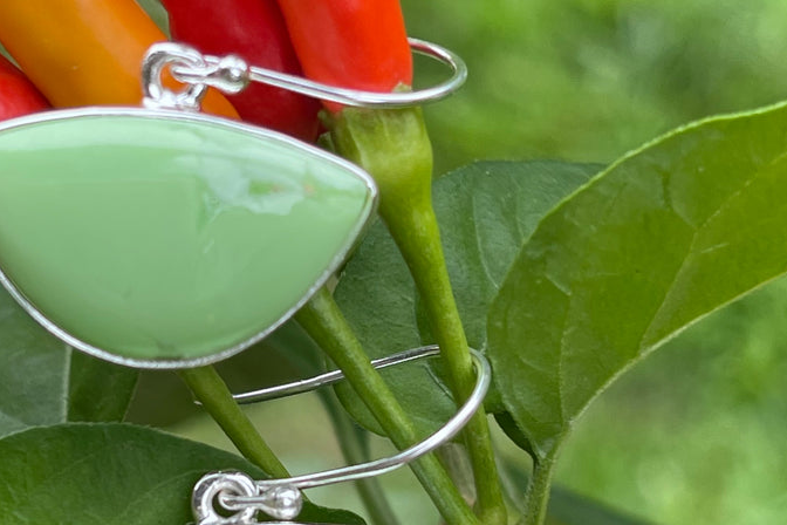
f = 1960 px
The longest measurement of the sterling silver ear wire near x=244, y=73 is around two centimetres.
In camera coordinates, the sterling silver ear wire near x=244, y=73 has a depth of thirteen centimetres.
The camera's distance to the dangle earring near x=166, y=210 comes out to thirteen centimetres.
